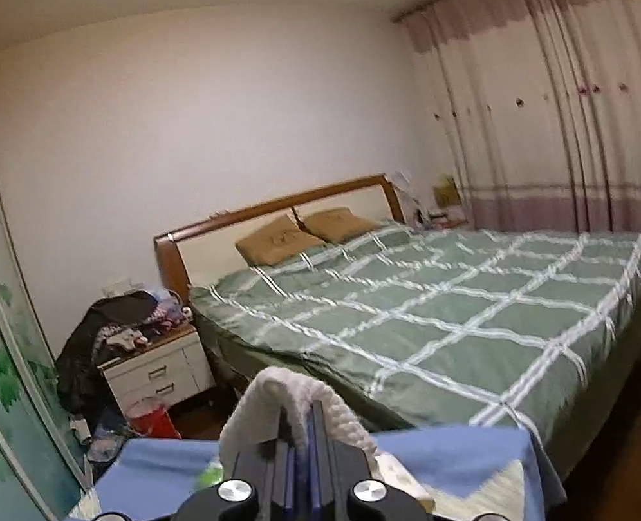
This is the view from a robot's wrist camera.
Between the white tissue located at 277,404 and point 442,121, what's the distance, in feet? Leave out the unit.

11.8

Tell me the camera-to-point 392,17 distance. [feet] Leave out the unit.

10.7

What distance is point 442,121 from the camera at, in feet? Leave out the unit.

10.8

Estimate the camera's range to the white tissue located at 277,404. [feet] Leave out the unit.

0.3

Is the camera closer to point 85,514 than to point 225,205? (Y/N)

Y

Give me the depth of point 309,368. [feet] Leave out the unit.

4.0

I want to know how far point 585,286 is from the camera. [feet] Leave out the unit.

4.0

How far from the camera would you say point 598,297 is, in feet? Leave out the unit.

3.6

